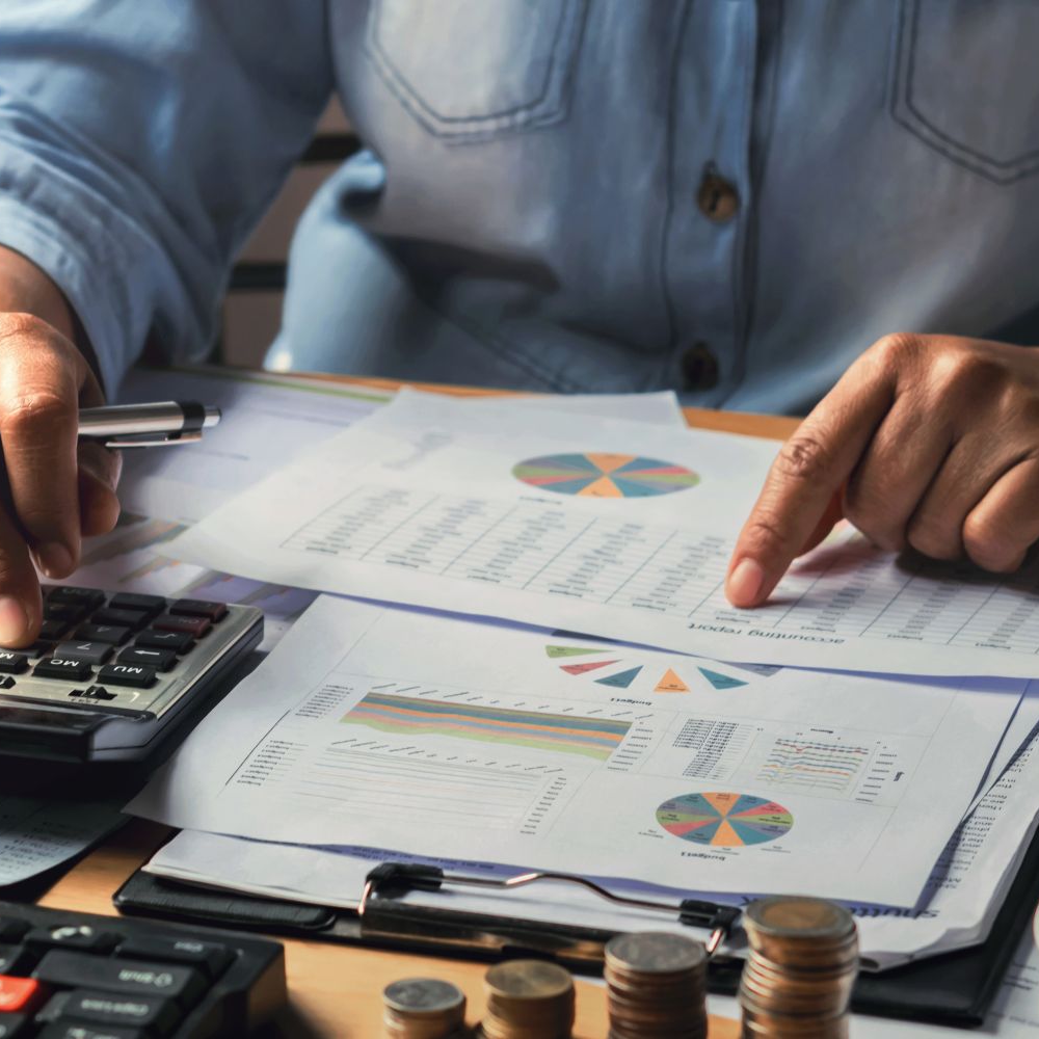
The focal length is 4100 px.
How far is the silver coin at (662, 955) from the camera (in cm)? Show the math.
Edge pixels: (604, 953), (707, 952)
Physical span ≈ 2.5 cm
Span in the image = sqrt((707 - 604)^2 + (953 - 952)^2) = 103 px
Depth = focal length * physical span / span in the image = 4100 * 2.5 / 103 = 99.5 cm
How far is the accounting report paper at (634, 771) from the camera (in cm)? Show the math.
Edge pixels: (199, 721), (973, 800)
Physical span ≈ 21.9 cm
Span in the image = sqrt((973 - 199)^2 + (800 - 721)^2) = 778 px
Depth = focal length * physical span / span in the image = 4100 * 21.9 / 778 = 115.4 cm
